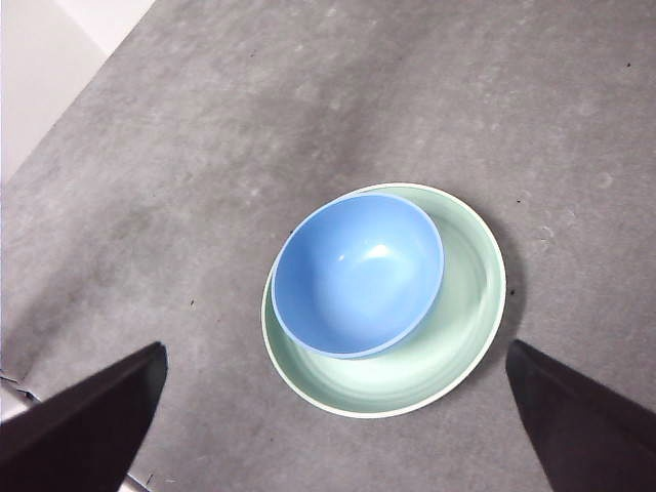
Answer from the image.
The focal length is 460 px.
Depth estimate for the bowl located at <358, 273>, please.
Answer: 40.6 cm.
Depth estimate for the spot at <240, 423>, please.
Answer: 38.0 cm.
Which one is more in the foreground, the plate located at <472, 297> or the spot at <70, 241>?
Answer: The plate located at <472, 297>.
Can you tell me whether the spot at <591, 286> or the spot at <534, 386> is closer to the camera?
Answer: The spot at <534, 386>.
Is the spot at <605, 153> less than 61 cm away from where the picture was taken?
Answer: Yes.
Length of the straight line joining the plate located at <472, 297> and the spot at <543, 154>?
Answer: 14.5 cm.
